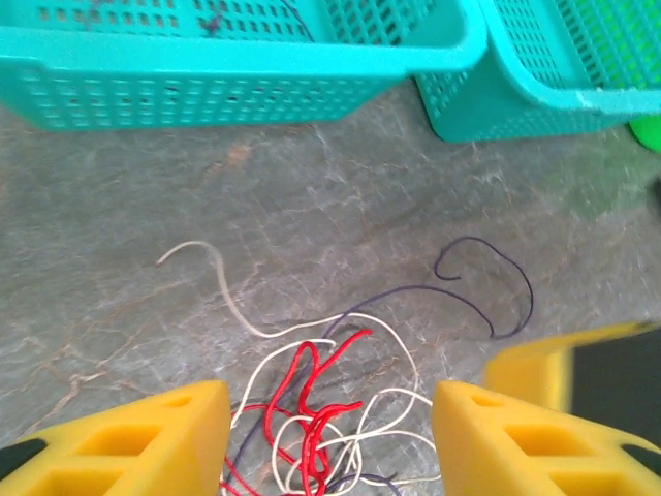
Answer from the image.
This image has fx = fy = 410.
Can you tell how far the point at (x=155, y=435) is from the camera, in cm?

approximately 6.9 cm

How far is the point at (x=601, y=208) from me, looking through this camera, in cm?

approximately 37.0 cm

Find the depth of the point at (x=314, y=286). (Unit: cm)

approximately 24.9 cm

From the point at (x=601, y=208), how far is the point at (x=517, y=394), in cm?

approximately 30.9 cm

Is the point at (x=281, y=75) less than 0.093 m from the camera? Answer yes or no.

no

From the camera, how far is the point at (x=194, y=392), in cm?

approximately 8.3 cm

